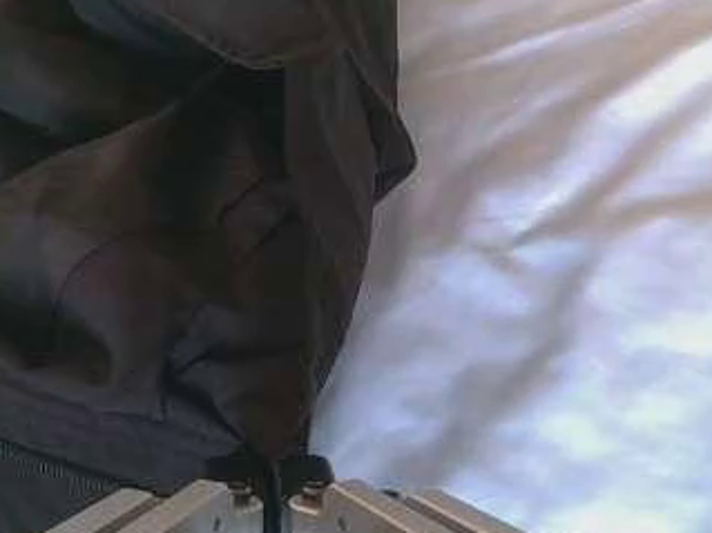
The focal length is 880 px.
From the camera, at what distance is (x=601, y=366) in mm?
345

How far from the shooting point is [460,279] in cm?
38.1

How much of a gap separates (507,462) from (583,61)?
20.1 cm

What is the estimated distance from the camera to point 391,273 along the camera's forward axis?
1.284ft

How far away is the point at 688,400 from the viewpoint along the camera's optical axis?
33.0cm

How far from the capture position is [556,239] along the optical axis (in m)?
0.380

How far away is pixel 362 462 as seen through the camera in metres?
0.351

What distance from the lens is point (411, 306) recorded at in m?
0.379

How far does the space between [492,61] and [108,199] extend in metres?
0.216

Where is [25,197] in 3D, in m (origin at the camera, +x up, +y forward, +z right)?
(0.027, 0.328, -0.129)

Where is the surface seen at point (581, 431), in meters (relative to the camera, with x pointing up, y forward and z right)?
(-0.060, 0.335, 0.081)

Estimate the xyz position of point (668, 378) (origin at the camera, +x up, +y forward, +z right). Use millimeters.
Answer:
(-41, 337, 112)

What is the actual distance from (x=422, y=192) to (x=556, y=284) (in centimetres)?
7.8

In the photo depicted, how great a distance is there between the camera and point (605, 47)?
1.417 ft

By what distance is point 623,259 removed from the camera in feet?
1.204

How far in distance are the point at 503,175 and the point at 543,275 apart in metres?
0.056

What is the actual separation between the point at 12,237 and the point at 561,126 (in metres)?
0.247

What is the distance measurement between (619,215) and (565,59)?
0.097 meters
